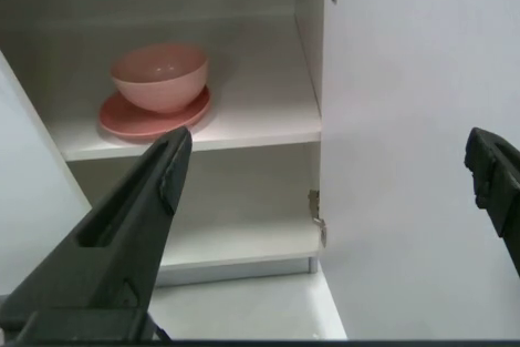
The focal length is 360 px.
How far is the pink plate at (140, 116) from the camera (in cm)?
52.0
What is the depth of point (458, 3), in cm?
19.0
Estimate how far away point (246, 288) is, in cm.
75.9
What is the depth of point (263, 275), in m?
0.78
